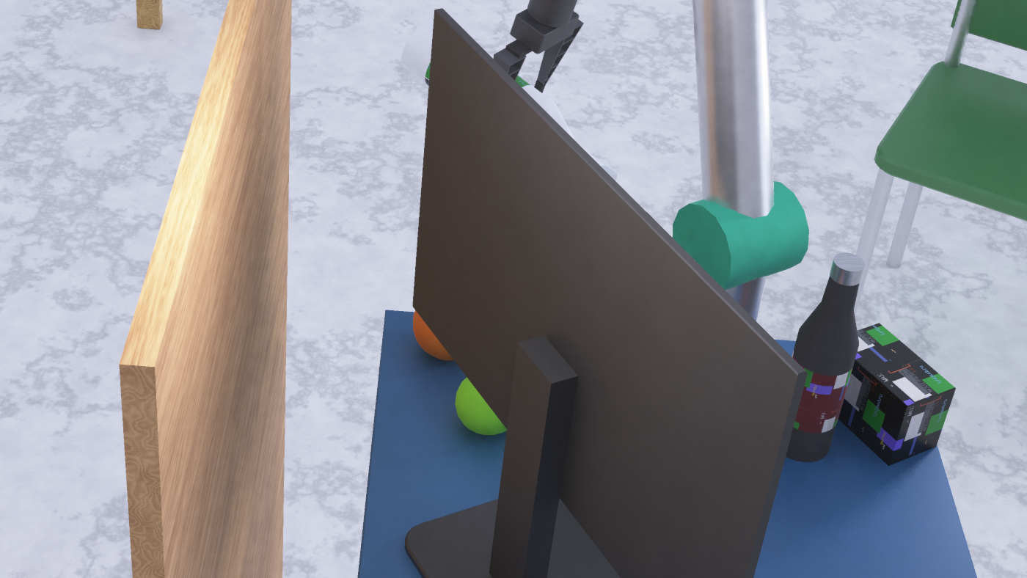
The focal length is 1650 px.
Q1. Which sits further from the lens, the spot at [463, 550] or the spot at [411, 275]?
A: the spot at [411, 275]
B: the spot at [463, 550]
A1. A: the spot at [411, 275]

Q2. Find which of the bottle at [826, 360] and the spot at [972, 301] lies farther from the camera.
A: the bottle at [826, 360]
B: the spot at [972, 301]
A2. B: the spot at [972, 301]

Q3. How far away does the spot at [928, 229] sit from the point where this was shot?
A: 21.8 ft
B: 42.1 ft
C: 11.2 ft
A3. C: 11.2 ft

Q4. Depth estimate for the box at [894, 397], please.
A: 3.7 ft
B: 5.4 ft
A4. B: 5.4 ft

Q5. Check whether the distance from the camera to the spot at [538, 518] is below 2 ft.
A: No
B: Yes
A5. A: No

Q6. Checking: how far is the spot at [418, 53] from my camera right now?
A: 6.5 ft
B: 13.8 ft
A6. A: 6.5 ft

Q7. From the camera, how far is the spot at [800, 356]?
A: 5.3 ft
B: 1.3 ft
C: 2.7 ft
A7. A: 5.3 ft

